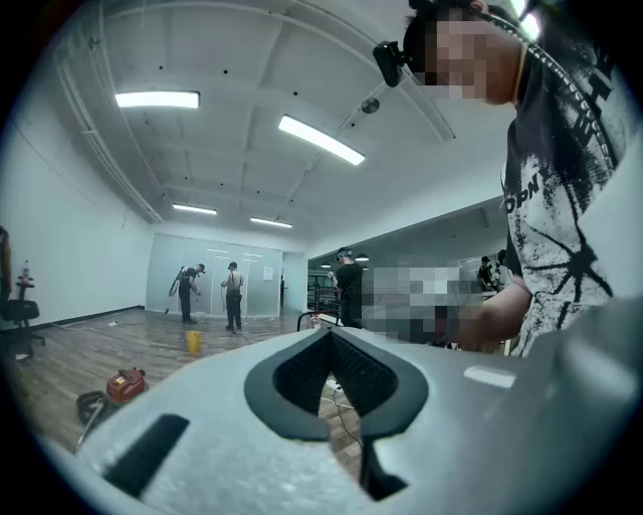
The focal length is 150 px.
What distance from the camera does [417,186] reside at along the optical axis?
2.378 metres

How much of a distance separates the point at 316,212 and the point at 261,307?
3847 mm

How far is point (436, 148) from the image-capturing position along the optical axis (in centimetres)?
199.1

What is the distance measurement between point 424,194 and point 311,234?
14.102 ft

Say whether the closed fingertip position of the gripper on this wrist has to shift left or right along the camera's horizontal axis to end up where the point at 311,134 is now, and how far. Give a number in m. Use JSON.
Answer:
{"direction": "left", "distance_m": 0.191}

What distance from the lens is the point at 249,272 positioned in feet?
15.874

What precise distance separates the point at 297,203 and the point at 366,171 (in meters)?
2.516

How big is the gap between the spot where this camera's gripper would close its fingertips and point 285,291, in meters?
6.037

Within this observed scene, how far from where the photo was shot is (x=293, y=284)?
5865 millimetres

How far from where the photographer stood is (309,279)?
666.9cm

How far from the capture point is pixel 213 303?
4019 mm

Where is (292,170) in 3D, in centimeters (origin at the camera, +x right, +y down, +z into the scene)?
(-84.9, -209.4, 343.1)

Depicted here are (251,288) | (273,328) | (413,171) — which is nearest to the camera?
(413,171)

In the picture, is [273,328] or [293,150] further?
[273,328]

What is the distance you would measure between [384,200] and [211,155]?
158.22 inches

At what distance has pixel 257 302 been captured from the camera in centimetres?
481.5

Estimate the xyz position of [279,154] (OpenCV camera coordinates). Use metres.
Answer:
(-1.044, -2.219, 2.911)

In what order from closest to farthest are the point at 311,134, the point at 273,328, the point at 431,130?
the point at 311,134 → the point at 431,130 → the point at 273,328

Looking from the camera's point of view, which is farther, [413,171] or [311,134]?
[413,171]

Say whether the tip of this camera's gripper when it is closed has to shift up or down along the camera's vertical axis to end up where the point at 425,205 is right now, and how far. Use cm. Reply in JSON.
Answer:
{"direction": "up", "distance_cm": 88.7}

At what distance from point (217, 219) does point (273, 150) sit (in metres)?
3.232

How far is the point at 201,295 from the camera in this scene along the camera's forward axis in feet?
12.646

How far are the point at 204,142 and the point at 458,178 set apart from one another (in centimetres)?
473.1

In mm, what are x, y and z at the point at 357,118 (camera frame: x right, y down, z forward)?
(500, -2277, 1993)

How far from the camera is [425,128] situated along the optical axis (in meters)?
1.844

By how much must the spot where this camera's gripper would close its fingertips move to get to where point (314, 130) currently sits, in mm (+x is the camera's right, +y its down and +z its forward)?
(-151, -1521, 1377)

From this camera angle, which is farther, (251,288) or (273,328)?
(251,288)
